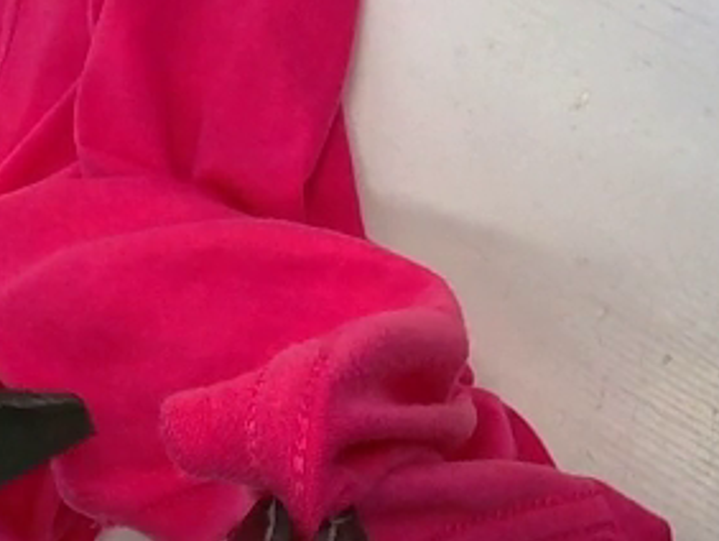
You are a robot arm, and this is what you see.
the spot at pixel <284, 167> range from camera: 0.333 metres
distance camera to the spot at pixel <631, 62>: 0.337 metres
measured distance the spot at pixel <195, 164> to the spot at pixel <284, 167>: 0.033 metres
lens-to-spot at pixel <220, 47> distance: 0.353 metres
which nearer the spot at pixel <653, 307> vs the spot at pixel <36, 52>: the spot at pixel <653, 307>
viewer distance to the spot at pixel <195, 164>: 0.345 metres
